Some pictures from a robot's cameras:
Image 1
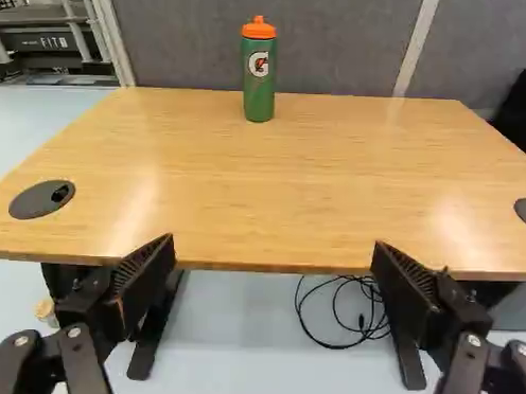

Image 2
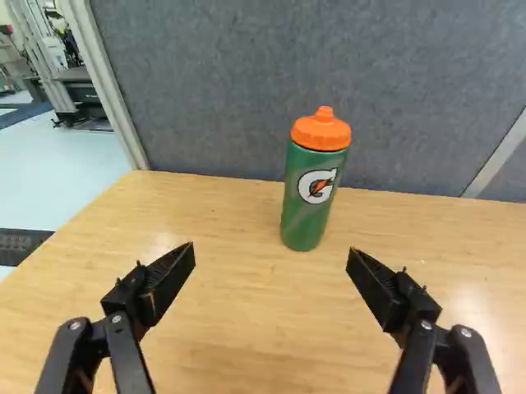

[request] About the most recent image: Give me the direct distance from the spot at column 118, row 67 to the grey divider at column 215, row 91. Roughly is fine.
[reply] approx. 20 cm
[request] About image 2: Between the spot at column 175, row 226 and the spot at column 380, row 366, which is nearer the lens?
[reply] the spot at column 380, row 366
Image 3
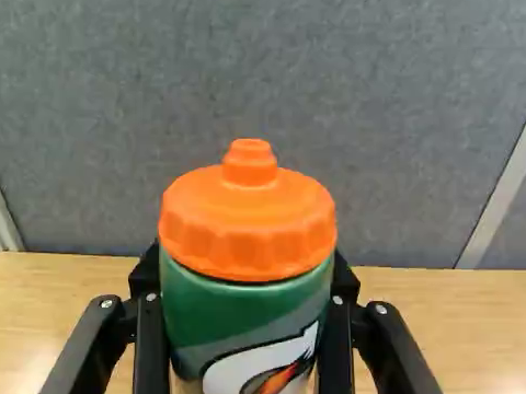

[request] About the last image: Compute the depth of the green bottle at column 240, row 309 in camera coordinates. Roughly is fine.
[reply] approx. 8 cm
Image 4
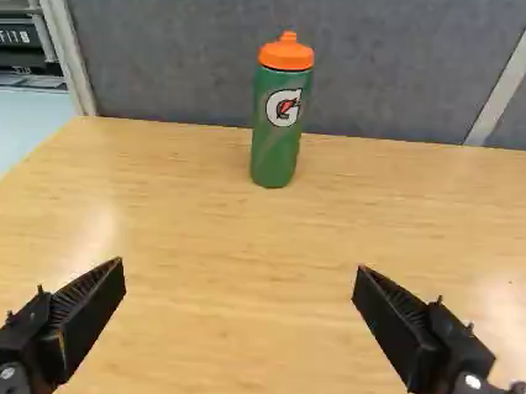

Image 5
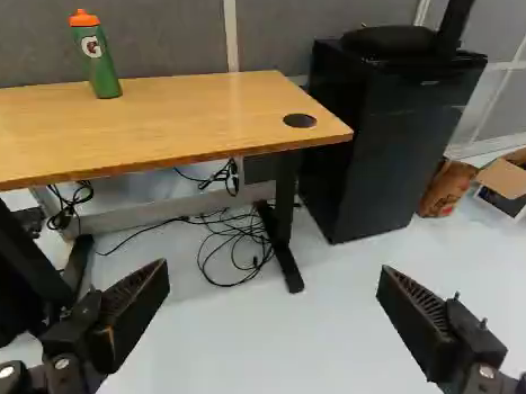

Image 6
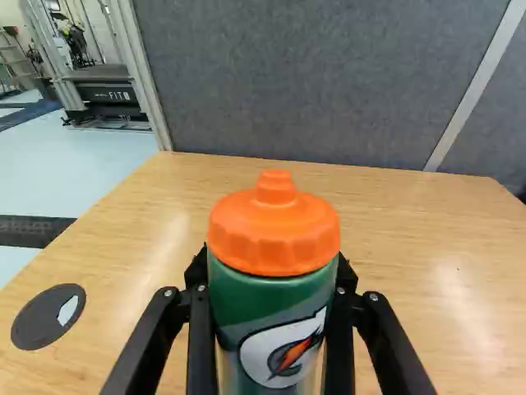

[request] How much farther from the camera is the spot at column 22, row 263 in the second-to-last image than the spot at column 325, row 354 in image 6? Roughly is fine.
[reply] 71 cm
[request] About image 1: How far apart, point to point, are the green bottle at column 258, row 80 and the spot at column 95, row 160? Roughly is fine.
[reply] approx. 37 cm
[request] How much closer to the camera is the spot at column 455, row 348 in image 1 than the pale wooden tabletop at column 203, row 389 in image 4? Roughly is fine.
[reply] 15 cm
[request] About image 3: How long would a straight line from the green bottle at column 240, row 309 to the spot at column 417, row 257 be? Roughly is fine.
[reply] approx. 53 cm
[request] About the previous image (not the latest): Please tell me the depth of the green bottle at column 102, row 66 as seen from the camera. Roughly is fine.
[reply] approx. 76 cm
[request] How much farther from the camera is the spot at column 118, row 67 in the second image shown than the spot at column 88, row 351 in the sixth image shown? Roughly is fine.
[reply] 15 cm
